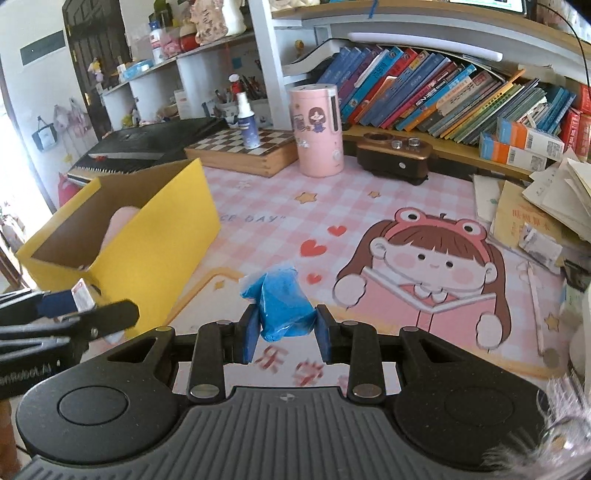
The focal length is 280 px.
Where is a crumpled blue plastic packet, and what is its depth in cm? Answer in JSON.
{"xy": [282, 307], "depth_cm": 13.2}
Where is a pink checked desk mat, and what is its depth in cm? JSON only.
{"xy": [280, 207], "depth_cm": 43.2}
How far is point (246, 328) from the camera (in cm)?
10.3
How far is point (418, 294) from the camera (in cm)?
26.5
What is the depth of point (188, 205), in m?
0.328
